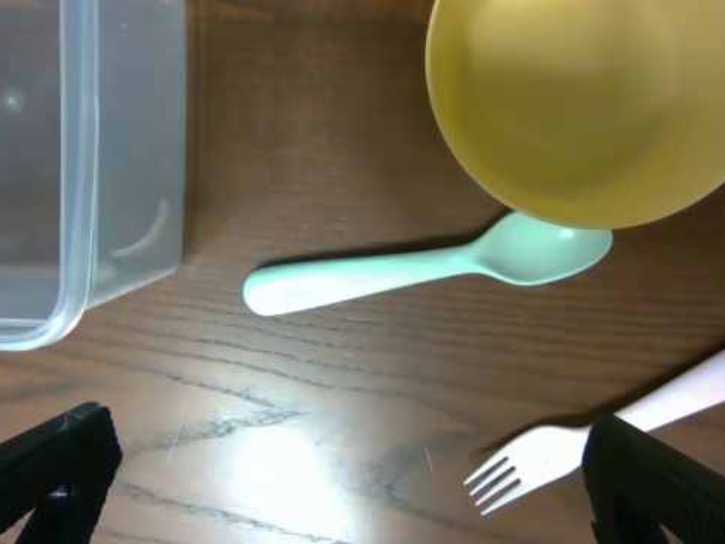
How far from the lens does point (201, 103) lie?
22.2cm

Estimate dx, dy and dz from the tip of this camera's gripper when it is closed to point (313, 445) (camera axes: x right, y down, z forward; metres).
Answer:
(-0.020, 0.049, 0.141)

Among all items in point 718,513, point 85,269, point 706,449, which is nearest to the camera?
point 718,513

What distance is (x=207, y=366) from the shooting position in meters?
0.23

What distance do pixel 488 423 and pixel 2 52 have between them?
0.29 metres

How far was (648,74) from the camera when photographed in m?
0.21

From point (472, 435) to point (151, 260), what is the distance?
17.2cm

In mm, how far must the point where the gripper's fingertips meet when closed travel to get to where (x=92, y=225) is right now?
94

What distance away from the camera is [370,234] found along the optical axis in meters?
0.22

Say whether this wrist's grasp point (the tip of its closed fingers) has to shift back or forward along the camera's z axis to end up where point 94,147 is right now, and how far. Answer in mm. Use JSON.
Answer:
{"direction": "forward", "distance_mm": 37}

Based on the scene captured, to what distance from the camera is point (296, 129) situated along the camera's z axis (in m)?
0.22

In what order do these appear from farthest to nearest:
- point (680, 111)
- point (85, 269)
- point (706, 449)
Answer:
1. point (706, 449)
2. point (680, 111)
3. point (85, 269)

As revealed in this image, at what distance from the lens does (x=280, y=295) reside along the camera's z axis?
0.737 ft

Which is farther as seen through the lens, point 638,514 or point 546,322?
point 546,322

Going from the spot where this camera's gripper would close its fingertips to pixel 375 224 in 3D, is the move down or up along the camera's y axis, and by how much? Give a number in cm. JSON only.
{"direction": "up", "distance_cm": 5.6}

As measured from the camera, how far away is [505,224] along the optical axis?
21.2 centimetres

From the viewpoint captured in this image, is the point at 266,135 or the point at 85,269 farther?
the point at 266,135

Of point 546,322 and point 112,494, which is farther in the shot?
point 112,494

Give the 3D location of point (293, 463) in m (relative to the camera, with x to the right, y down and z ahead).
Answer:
(-0.034, 0.093, 0.237)

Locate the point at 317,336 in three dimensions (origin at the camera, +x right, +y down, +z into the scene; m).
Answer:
(-0.021, 0.030, 0.230)

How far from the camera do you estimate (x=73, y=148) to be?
0.428ft

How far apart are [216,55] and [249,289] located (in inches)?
4.24

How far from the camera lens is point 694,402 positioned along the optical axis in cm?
21.9

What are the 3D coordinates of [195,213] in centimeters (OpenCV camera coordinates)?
(-7.9, -2.7, 22.7)

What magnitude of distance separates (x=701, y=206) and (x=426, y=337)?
0.13m

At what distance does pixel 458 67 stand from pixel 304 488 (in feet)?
0.68

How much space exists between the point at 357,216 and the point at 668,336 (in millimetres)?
148
